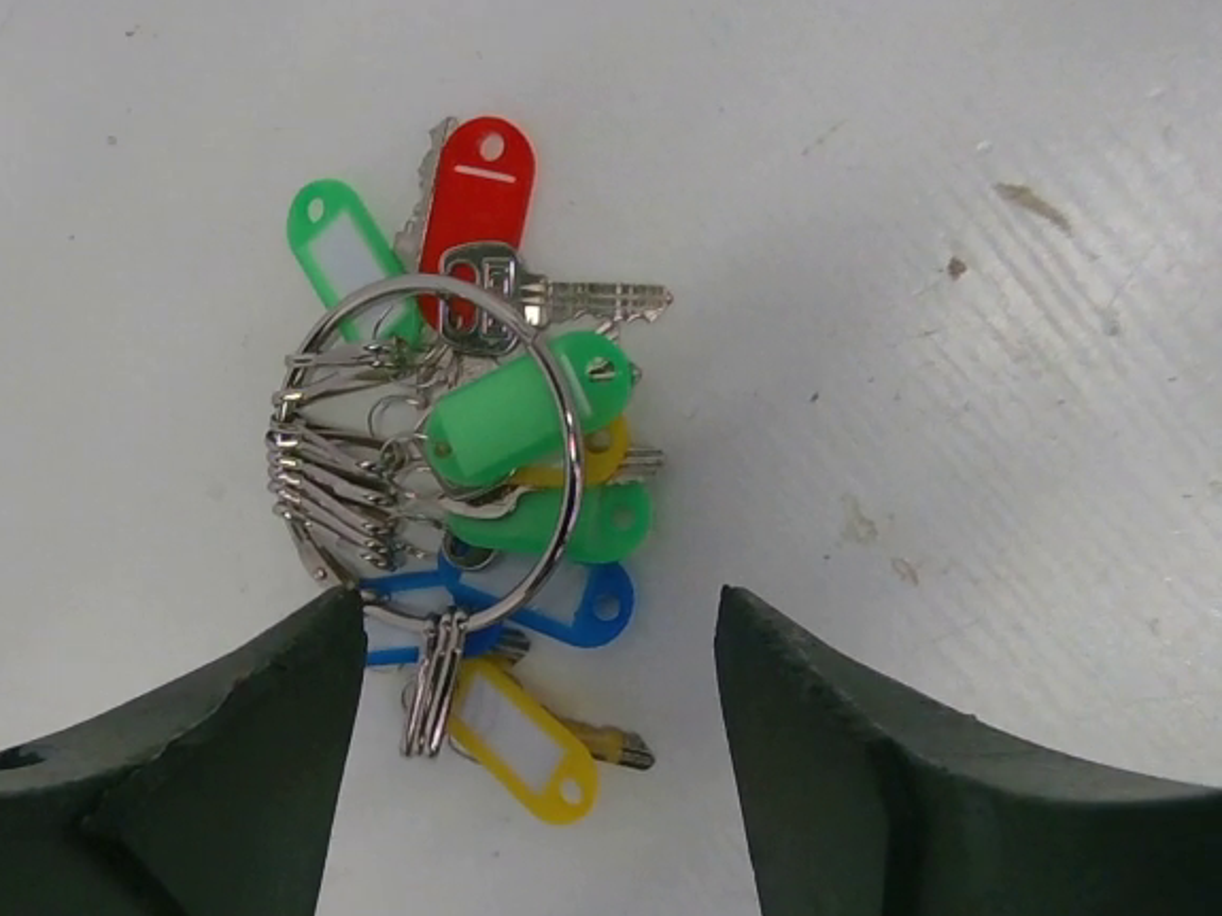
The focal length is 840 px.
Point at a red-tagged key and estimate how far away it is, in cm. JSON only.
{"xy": [483, 183], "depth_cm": 18.5}
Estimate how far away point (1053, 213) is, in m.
0.152
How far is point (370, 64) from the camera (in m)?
0.193
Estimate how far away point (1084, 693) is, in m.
0.161
